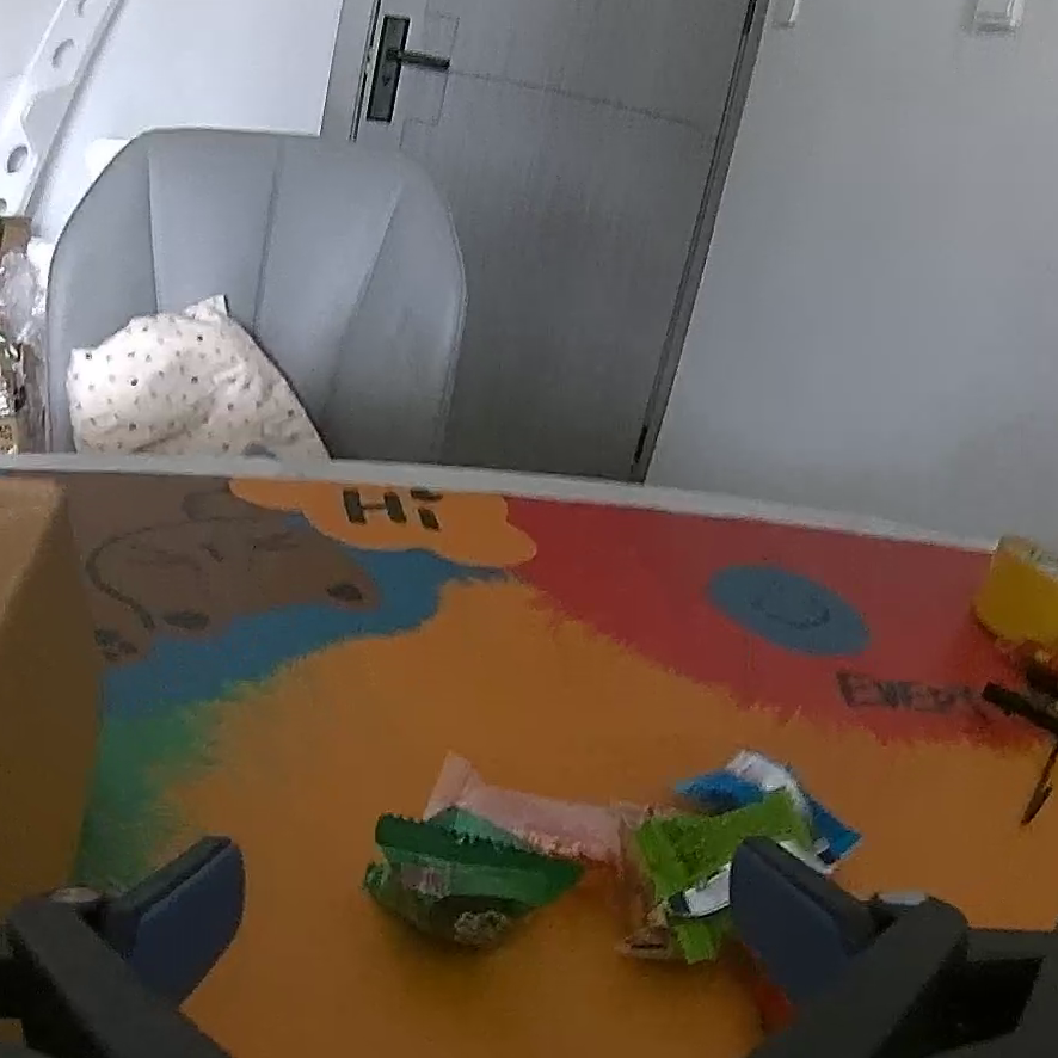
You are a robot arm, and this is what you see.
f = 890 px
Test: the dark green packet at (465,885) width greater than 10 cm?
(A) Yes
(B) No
B
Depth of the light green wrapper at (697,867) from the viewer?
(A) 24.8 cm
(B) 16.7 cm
A
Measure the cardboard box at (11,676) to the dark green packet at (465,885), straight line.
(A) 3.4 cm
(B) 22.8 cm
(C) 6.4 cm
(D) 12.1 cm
D
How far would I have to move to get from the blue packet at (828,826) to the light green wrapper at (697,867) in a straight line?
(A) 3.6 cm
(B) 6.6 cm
B
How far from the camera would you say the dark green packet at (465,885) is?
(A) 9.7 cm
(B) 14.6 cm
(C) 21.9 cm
C
